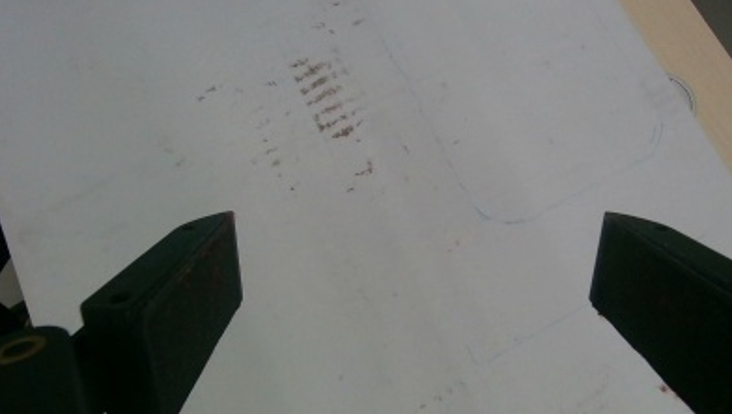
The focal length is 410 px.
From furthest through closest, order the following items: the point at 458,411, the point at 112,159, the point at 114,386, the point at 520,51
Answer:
the point at 520,51 > the point at 112,159 > the point at 458,411 > the point at 114,386

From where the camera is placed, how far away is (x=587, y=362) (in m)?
0.276

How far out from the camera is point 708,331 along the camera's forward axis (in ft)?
0.214

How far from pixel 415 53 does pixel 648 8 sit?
227 mm

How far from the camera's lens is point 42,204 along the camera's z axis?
11.19 inches

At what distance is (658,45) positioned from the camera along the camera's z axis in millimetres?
351

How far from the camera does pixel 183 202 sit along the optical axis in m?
0.288

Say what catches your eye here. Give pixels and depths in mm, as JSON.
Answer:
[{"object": "white sheet", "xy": [402, 96], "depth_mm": 312}]

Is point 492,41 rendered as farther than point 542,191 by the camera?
Yes

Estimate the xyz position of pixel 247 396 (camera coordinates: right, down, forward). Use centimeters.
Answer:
(-7.6, 12.3, 26.4)

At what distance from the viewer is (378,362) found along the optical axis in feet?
0.889

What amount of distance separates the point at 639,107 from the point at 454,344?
24.1 centimetres

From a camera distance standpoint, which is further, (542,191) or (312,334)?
(542,191)

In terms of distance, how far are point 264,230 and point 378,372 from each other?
4.88 inches

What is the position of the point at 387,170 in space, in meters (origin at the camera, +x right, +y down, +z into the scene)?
(0.016, -0.027, 0.299)

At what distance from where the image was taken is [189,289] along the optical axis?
7.4 centimetres

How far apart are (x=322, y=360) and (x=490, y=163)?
18.6 cm

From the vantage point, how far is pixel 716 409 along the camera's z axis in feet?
0.214
